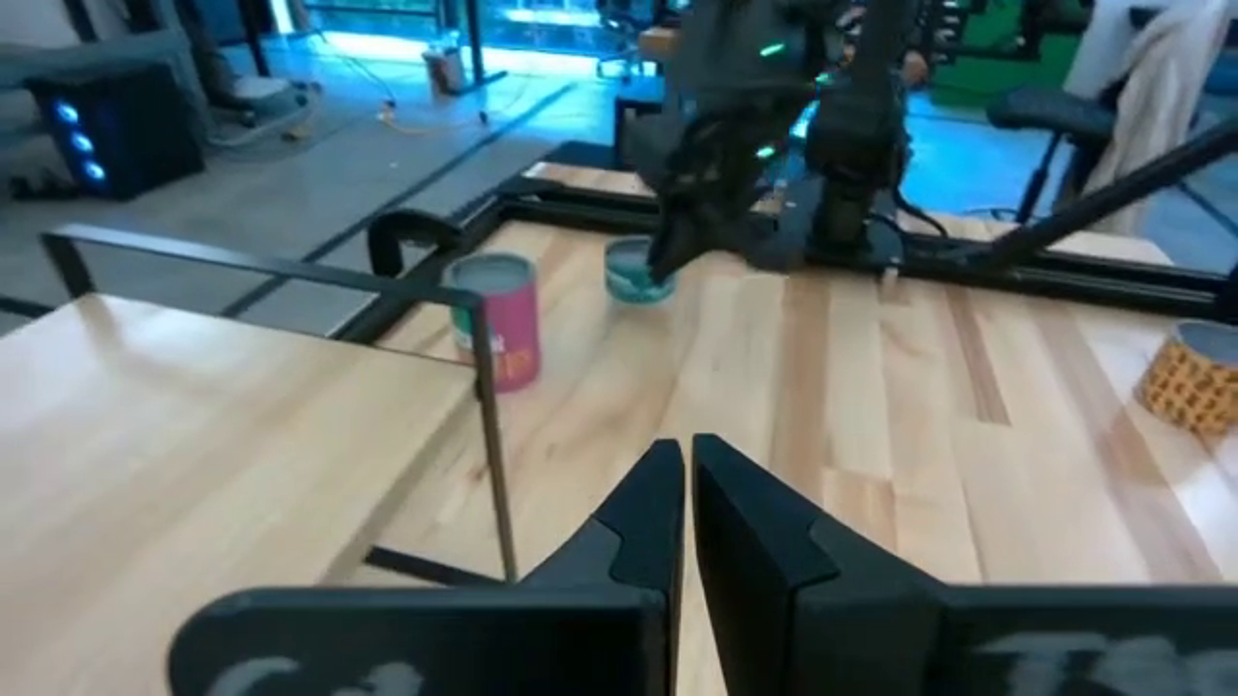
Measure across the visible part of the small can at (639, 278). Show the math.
True span: about 5.9 cm
Edges: (639, 236), (639, 302)
Apparent span = 302 - 236 = 66 px
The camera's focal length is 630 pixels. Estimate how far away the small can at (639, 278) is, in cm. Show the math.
Distance from the camera = focal length * true span / apparent span = 630 * 5.9 / 66 = 56.3 cm
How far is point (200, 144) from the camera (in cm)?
303.6
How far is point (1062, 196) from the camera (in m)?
2.252
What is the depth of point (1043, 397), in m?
0.483
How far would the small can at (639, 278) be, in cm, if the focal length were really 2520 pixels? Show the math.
Distance from the camera = focal length * true span / apparent span = 2520 * 5.9 / 66 = 225.3 cm
